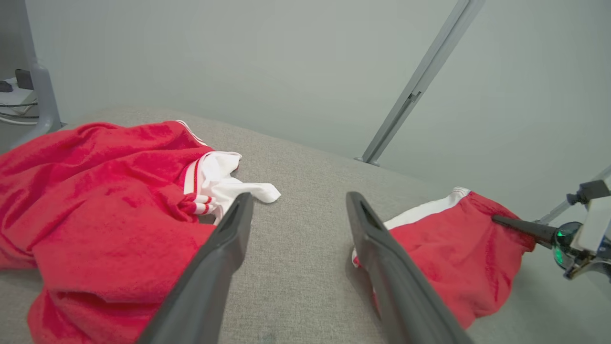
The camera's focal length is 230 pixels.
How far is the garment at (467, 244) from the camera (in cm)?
31.4
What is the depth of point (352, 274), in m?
0.247
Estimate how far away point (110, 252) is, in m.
0.133
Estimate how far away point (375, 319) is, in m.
0.216
